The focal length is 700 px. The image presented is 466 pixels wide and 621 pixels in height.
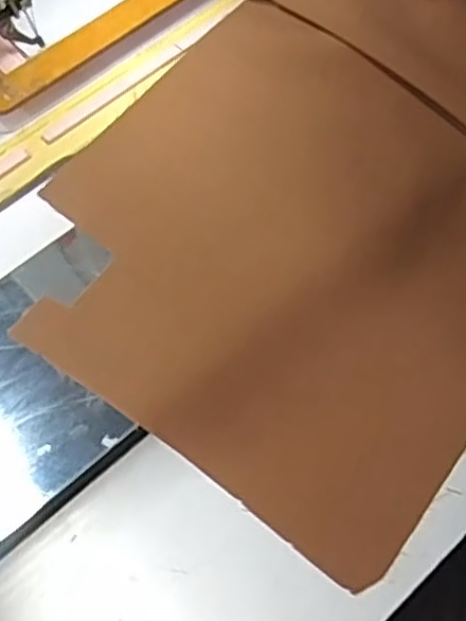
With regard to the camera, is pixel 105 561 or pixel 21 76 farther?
pixel 21 76

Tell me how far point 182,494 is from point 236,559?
4.3cm

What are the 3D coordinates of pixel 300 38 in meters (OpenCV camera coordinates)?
(0.045, -0.182, 0.455)

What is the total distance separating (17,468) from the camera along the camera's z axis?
384 millimetres

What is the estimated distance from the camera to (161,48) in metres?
0.478

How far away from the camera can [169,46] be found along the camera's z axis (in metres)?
0.475

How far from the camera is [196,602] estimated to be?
366 mm

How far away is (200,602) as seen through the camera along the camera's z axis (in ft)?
1.200

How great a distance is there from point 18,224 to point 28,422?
0.121 m

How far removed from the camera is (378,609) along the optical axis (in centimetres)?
34.9

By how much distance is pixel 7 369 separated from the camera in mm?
403

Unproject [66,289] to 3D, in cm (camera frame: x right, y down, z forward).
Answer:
(-9.5, -1.3, 41.7)

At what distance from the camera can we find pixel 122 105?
1.512 ft

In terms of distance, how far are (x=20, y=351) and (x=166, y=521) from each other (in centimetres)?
12.3

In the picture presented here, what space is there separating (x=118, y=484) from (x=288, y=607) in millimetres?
107

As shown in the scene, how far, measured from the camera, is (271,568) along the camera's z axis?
366 millimetres

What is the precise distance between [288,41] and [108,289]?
0.666ft

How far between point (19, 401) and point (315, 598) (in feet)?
0.607

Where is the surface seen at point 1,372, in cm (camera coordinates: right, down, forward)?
(-12.5, 3.3, 40.3)

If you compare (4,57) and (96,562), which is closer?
(96,562)

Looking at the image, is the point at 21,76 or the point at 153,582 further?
the point at 21,76
